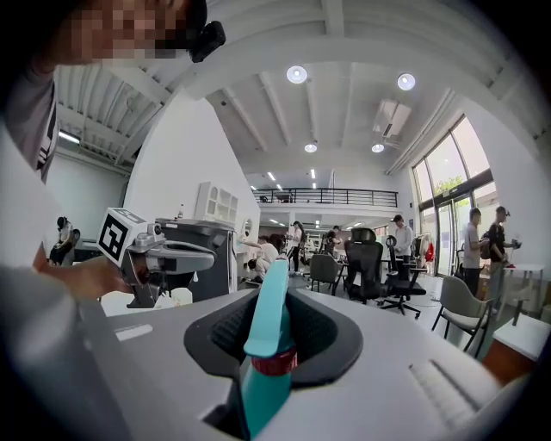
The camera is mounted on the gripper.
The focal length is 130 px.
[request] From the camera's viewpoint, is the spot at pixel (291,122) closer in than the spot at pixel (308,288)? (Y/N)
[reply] N
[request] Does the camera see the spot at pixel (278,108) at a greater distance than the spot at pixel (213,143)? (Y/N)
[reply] Y
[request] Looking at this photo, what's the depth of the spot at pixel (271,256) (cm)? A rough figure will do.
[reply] approx. 275 cm
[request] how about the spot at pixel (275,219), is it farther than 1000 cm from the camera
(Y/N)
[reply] N
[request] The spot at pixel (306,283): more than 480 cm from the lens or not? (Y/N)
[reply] N
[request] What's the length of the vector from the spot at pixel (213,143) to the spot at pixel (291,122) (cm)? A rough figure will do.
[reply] approx. 440 cm
